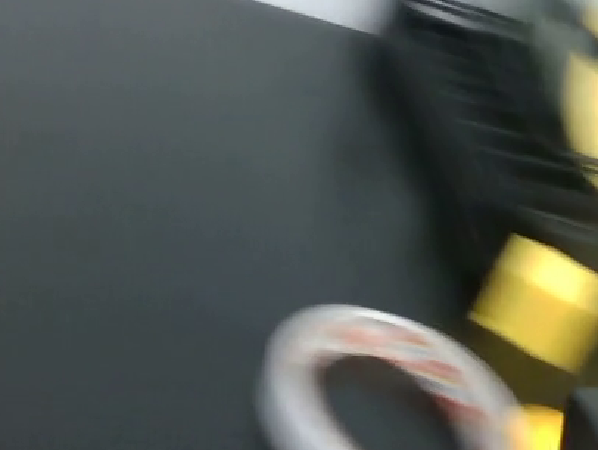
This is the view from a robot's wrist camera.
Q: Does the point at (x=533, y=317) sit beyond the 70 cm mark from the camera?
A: no
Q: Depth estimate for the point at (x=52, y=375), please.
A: about 31.8 cm
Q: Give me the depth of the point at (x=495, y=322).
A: about 42.1 cm
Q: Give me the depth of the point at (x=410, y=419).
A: about 36.1 cm
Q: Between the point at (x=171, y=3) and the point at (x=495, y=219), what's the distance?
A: about 27.9 cm
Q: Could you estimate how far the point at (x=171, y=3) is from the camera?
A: about 60.4 cm
